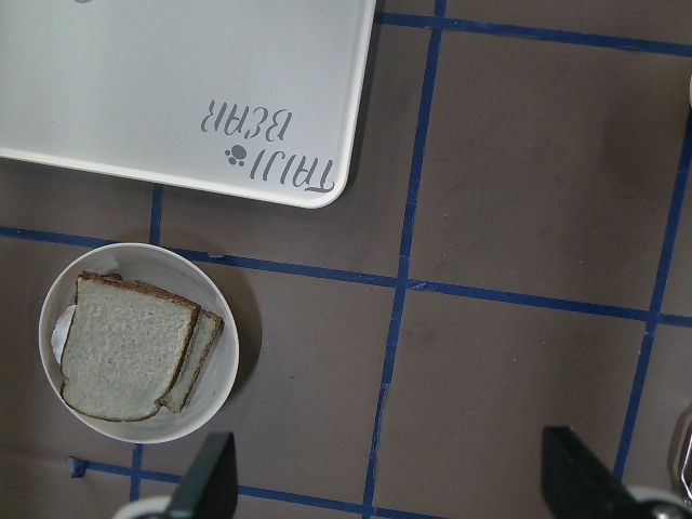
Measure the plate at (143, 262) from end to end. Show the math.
Real size ≈ 20.0 cm
Edge pixels: (138, 243), (138, 442)
Size in pixels = 442 - 243 = 199 px
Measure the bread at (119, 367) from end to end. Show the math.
Real size ≈ 14.1 cm
Edge pixels: (107, 420), (141, 283)
Size in pixels = sqrt((141 - 107)^2 + (420 - 283)^2) = 141 px
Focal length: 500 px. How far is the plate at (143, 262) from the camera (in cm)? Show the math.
Depth = focal length * real size / size in pixels = 500 * 20.0 / 199 = 50.3 cm
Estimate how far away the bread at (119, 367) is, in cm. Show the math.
Depth = focal length * real size / size in pixels = 500 * 14.1 / 141 = 50.0 cm
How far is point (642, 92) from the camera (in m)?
0.442
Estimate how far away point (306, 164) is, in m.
0.471
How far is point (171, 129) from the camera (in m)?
0.476
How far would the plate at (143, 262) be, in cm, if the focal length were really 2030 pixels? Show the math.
Depth = focal length * real size / size in pixels = 2030 * 20.0 / 199 = 204.0 cm
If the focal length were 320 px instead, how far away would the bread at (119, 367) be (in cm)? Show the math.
Depth = focal length * real size / size in pixels = 320 * 14.1 / 141 = 32.0 cm
